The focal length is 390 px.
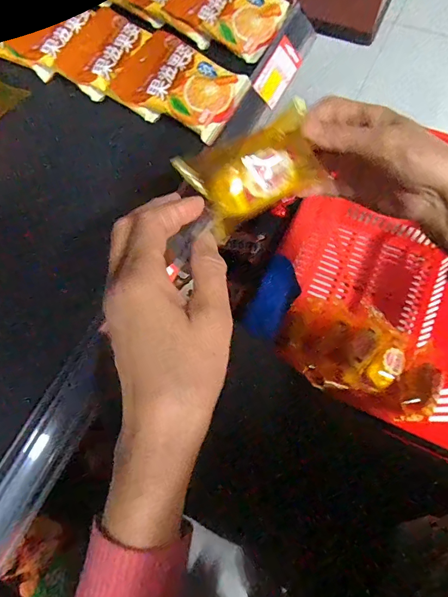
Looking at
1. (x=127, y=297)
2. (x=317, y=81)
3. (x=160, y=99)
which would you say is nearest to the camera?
(x=127, y=297)

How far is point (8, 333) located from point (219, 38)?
0.446 meters

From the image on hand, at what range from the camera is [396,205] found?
0.317 meters

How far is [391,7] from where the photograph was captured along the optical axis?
0.913 metres

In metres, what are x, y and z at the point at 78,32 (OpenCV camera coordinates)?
(-0.166, -0.303, 0.433)

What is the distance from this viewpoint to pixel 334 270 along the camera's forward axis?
787 millimetres

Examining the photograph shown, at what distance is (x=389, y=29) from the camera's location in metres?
0.936

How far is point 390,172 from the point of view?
0.979ft

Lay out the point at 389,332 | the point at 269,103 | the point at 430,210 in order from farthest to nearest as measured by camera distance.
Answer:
1. the point at 389,332
2. the point at 269,103
3. the point at 430,210

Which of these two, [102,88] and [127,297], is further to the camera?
[102,88]

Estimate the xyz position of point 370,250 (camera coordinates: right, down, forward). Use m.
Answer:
(0.301, -0.099, 0.792)

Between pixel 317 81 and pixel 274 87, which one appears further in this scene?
pixel 317 81

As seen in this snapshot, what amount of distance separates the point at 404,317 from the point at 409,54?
64.0 cm

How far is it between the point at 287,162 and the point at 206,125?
149mm

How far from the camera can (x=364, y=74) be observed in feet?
3.447

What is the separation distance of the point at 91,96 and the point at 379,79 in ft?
2.947

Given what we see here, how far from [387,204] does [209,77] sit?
24.1 cm

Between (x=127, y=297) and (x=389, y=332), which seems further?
(x=389, y=332)

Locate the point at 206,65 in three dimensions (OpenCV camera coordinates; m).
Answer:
(-0.020, -0.263, 0.430)

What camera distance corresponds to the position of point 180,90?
407 mm

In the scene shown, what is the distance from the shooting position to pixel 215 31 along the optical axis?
1.459 ft

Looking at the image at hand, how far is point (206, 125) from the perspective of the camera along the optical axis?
406mm

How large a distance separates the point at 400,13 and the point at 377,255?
1.936ft
